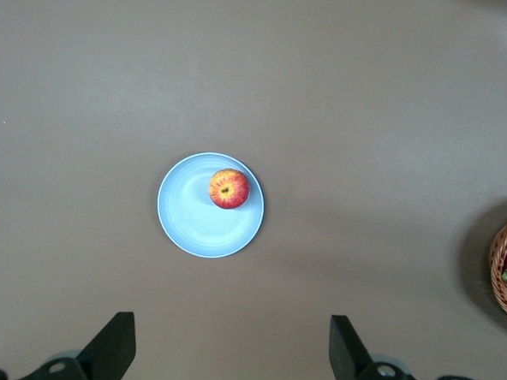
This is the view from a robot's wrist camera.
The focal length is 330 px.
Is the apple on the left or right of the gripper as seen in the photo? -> left
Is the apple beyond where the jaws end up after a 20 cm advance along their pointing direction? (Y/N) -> Y
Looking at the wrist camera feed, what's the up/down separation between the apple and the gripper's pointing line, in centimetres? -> up 6.8 cm
